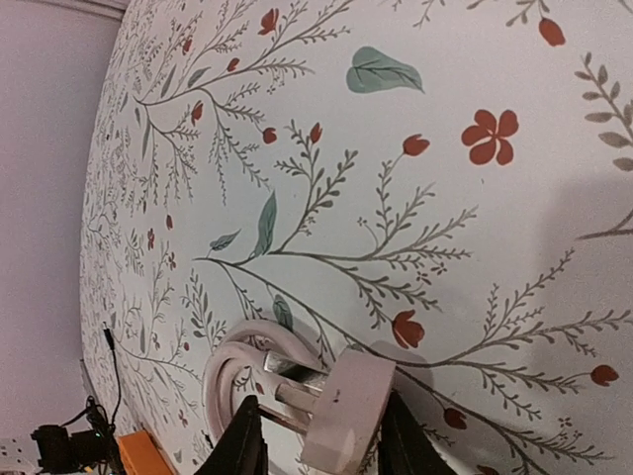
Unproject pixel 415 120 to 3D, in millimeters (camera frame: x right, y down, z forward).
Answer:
(30, -35, 95)

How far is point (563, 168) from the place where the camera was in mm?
67

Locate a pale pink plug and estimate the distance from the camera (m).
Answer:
(346, 410), 0.078 m

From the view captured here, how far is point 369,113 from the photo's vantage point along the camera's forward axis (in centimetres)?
10.7

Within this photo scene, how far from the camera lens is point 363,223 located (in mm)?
108

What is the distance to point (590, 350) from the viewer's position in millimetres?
60

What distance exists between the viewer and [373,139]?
0.347ft

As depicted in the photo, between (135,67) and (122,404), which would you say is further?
(122,404)

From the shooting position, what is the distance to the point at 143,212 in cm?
25.0

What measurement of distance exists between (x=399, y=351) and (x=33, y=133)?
0.663 metres

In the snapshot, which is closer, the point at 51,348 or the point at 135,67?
the point at 135,67

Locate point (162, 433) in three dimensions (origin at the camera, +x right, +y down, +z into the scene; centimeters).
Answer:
(-13.6, 17.4, 23.9)

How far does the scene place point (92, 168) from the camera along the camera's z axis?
450mm

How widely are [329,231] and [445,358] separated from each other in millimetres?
57

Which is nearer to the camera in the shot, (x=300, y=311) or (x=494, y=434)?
(x=494, y=434)

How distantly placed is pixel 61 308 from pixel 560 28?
79.2 cm

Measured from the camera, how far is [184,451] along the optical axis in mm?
210

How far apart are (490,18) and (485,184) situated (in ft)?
0.168
